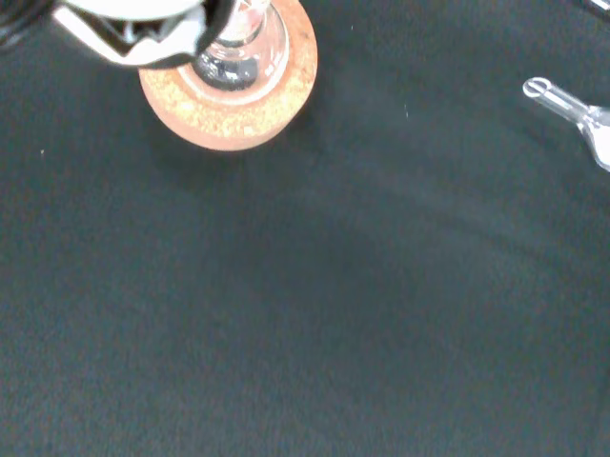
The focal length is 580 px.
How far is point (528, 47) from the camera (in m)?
0.325
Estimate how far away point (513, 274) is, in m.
0.313
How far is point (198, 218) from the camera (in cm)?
27.4
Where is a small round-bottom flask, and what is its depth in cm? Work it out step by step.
Pixel: (230, 100)
Opposite edges: (171, 129), (312, 28)
Span in the image = √((312 - 171)² + (129 - 28)²) = 173 px
Physical span ≈ 7.8 cm
Distance from the camera = focal length × physical span / span in the image = 580 × 7.8 / 173 = 26.2 cm
